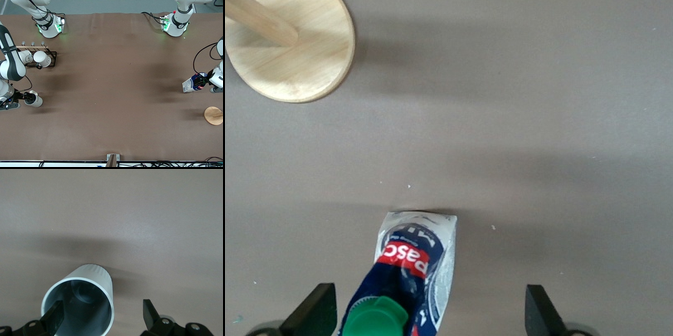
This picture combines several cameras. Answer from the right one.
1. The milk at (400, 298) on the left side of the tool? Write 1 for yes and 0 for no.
1
